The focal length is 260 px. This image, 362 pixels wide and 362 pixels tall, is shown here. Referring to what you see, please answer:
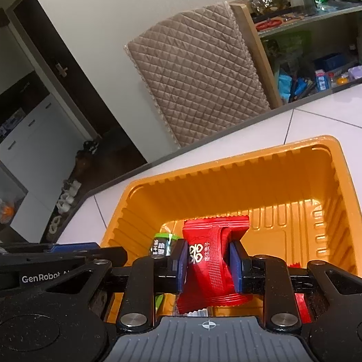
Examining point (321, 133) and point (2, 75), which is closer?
point (321, 133)

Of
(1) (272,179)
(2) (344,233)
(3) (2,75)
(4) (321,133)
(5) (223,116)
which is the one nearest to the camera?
(2) (344,233)

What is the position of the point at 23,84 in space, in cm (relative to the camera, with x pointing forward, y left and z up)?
(233.1, 179.6, 106.2)

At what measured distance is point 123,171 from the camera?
227.5cm

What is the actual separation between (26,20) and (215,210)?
3.278 meters

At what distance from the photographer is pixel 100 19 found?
98.3 cm

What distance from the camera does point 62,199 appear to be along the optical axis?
228.1 centimetres

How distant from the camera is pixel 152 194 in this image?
0.345 m

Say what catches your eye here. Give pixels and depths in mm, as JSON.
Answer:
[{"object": "red packet", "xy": [213, 262], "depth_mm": 127}]

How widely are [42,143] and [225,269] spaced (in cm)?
266.2

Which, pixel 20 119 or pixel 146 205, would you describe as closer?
pixel 146 205

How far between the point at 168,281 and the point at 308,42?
129.1 centimetres

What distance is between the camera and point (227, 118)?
1030 millimetres

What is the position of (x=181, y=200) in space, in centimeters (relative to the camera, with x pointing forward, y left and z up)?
(33.4, -0.1, -2.5)

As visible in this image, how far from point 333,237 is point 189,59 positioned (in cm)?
87.3

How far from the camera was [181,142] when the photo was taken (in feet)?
3.626

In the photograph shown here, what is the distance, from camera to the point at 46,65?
99.80 inches

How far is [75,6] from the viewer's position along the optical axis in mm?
929
